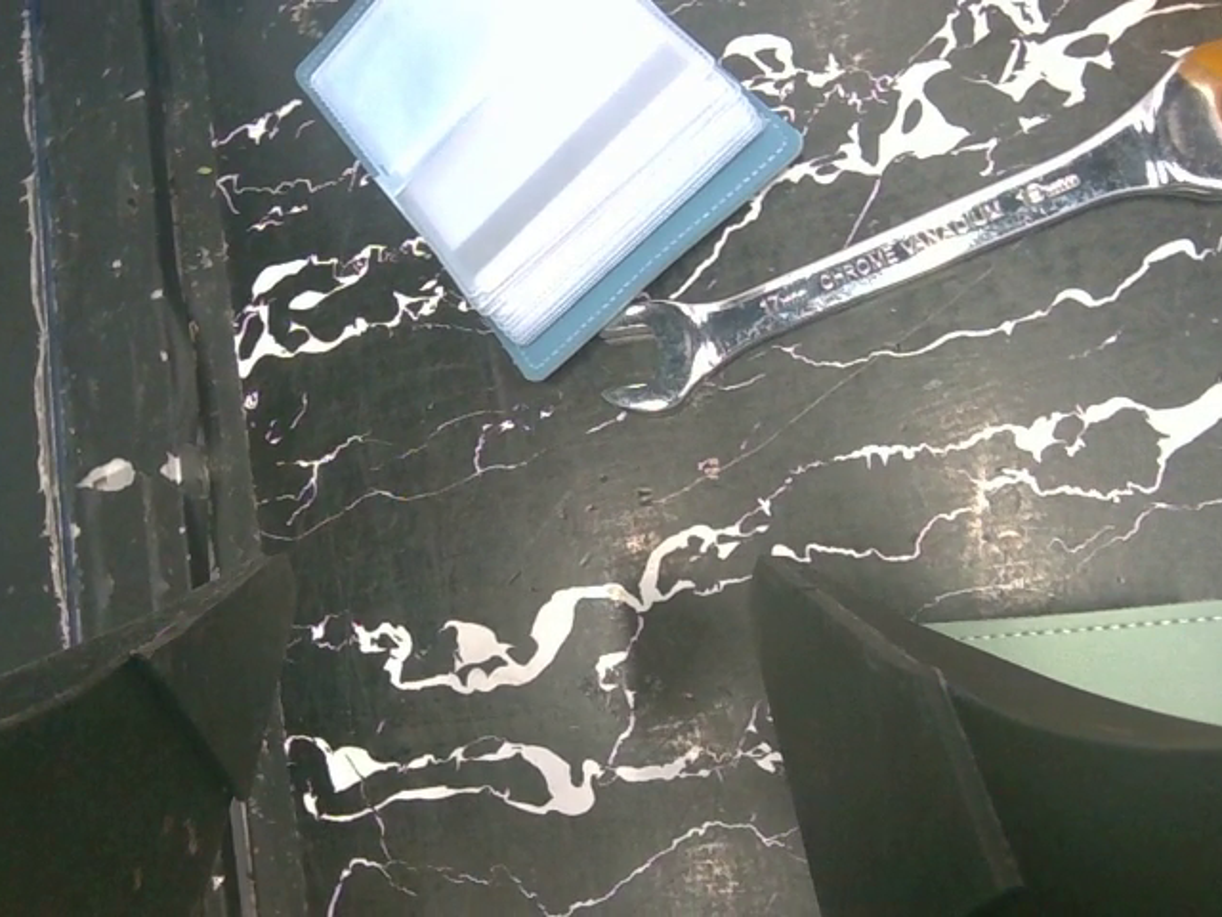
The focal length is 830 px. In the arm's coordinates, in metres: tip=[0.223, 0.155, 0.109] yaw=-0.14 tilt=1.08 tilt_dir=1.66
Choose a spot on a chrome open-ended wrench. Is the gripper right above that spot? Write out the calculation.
Chrome open-ended wrench: at (1167, 151)
Going straight down, the gripper lands at: (650, 584)
Error right in the image ≈ 0.134 m
Error up in the image ≈ 0.103 m
Image right, in the arm's axes = (cos(yaw), sin(yaw)) = (cos(-0.14), sin(-0.14)) = (0.990, -0.140)
Image up, in the arm's axes = (-sin(yaw), cos(yaw)) = (0.140, 0.990)
Move = error right · image right + error up · image up = 0.134 · (0.990, -0.140) + 0.103 · (0.140, 0.990) = (0.147, 0.083) m
Target = tip + move = (0.223, 0.155) + (0.147, 0.083) = (0.370, 0.238) m
Distance to move = √(0.147² + 0.083²) = 0.169 m
Lined up (within 0.02 m)? 0.169 ≥ 0.02, so no
